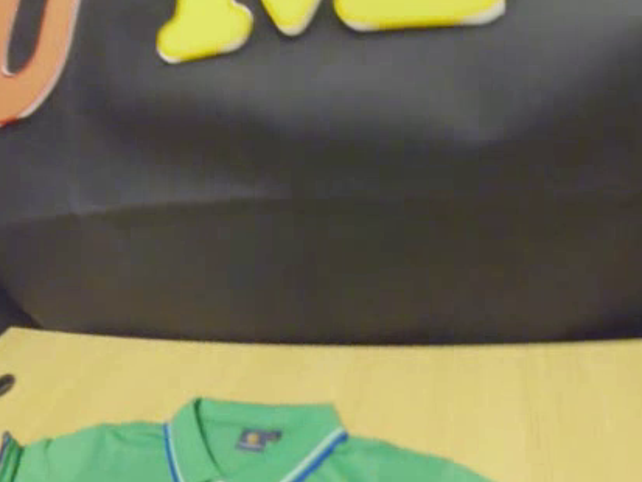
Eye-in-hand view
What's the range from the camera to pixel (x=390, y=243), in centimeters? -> Roughly 48.2 centimeters.
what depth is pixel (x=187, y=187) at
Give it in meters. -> Roughly 0.524 meters.
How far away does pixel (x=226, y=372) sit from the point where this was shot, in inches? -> Roughly 21.1 inches.
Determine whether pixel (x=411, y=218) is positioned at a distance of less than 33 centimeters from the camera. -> No.
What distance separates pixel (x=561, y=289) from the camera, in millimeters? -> Roughly 451 millimeters.
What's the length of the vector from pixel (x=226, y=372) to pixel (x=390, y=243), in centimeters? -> Roughly 24.4 centimeters.
